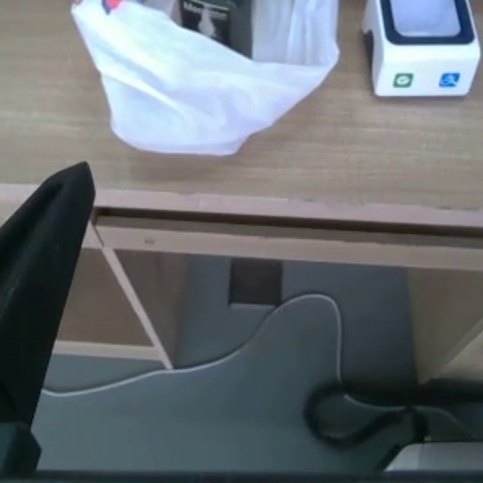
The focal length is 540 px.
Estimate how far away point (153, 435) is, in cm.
104.1
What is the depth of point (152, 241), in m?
0.60
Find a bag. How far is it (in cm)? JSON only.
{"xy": [195, 95], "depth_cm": 45.4}
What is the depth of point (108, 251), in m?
0.67
